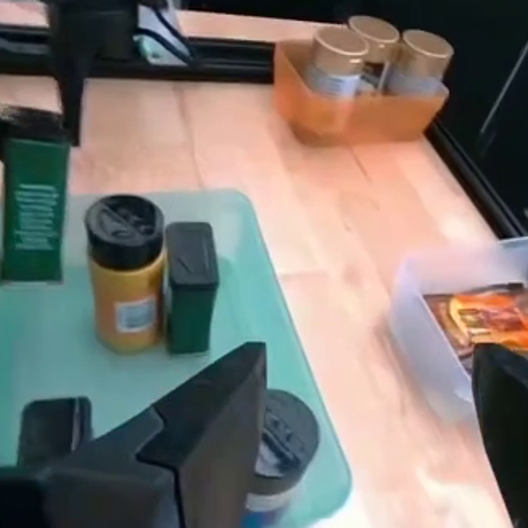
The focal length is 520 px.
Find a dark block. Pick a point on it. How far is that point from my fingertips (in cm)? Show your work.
Where the fingertips would meet: pixel (371, 358), depth ≈ 10.9 cm
Dark block: pixel (190, 287), depth ≈ 32.3 cm
Forward = object depth - fingertip depth = 32.3 - 10.9 = 21.4 cm
Right of the fingertips ≈ -9.1 cm
Down from the fingertips ≈ -0.8 cm
Straight-line distance = sqrt(forward^2 + right^2 + down^2) = sqrt(21.4^2 + (-9.1)^2 + (-0.8)^2) = 23.3 cm
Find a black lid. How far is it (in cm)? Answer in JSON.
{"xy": [124, 227], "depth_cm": 30.3}
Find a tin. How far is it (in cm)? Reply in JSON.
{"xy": [33, 211], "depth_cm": 25.2}
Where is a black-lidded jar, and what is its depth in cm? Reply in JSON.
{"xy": [280, 438], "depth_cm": 23.8}
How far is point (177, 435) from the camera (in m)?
0.065
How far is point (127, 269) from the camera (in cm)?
30.8
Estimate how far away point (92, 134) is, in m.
0.519
